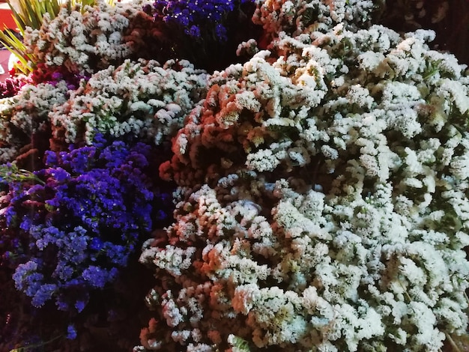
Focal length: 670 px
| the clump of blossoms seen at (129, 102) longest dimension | 0.3 metres |
